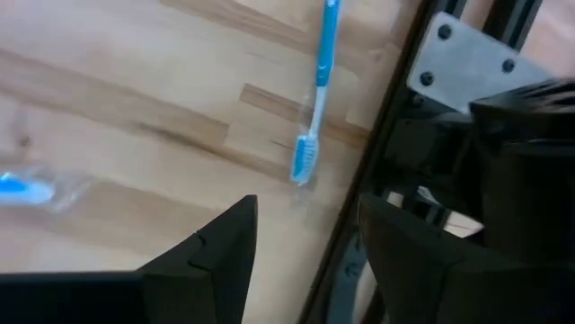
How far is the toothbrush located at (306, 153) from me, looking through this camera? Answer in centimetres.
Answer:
19.2
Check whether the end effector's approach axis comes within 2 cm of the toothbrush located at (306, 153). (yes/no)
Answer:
Yes.
